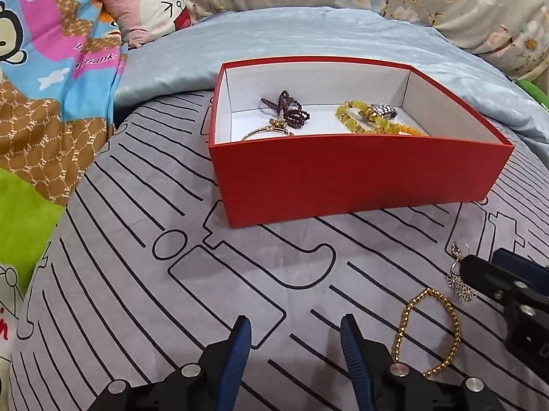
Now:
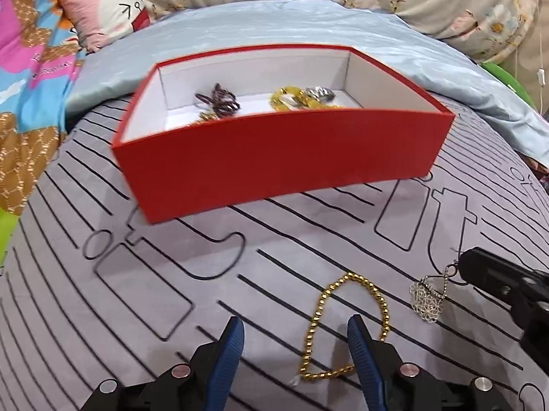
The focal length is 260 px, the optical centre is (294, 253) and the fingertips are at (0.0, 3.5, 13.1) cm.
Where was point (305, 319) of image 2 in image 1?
[392, 330]
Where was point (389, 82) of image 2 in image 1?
[450, 105]
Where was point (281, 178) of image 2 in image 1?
[360, 194]
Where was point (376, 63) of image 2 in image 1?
[436, 84]
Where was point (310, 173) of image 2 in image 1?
[386, 192]
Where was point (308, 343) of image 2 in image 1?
[396, 351]
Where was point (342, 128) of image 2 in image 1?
[416, 153]
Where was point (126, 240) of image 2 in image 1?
[204, 243]
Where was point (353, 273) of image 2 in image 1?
[431, 288]
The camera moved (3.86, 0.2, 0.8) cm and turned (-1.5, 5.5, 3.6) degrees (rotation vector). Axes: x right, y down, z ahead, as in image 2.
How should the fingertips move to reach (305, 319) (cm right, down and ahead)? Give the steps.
Same point in image 1: (392, 330)
Lens distortion: too large to triangulate
Depth by eye ≈ 13.2 cm
Right of the camera ≈ 0.6 cm
Down from the camera ≈ 3.5 cm
Offset = (right, down, depth) - fingertips = (0.6, 3.5, 13.2) - (0.0, 3.5, 13.1) = (0.6, 0.0, 0.1) cm
Between the fingers? yes
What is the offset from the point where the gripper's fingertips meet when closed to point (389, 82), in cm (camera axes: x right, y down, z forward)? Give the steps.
Same point in image 1: (450, 105)
Lens distortion: too large to triangulate
Depth by eye ≈ 20.3 cm
Right of the camera ≈ 9.3 cm
Down from the camera ≈ -16.8 cm
Offset = (right, down, depth) - fingertips = (9.3, -16.8, 20.3) - (0.0, 3.5, 13.1) = (9.3, -20.3, 7.2) cm
Between the fingers? no
